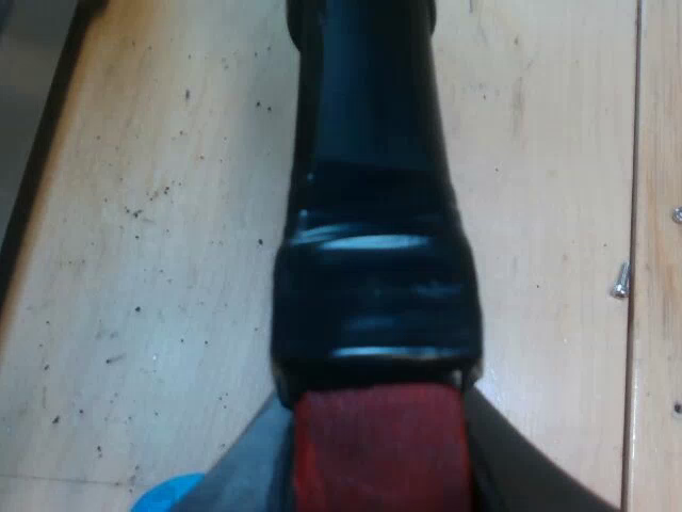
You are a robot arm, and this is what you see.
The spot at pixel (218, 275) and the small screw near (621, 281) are 14.5 cm apart.
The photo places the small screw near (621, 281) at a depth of 23.2 cm.
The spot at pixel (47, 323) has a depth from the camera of 22.9 cm.
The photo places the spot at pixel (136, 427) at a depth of 21.9 cm.
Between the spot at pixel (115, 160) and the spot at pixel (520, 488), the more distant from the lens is the spot at pixel (115, 160).
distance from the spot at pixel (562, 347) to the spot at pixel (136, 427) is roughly 14.8 cm
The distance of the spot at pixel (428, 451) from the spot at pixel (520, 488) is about 1.2 cm.
